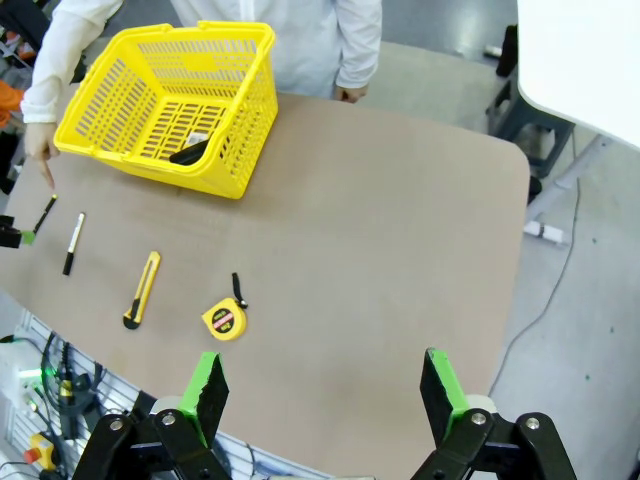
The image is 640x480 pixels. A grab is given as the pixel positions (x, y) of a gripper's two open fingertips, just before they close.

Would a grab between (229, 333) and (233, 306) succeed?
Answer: No

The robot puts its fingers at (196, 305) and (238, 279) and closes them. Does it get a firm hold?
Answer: No

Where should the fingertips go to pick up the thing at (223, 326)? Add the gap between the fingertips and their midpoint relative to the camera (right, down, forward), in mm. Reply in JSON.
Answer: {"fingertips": [[228, 346], [235, 293]], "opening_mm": 84, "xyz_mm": [-138, 109, 548]}

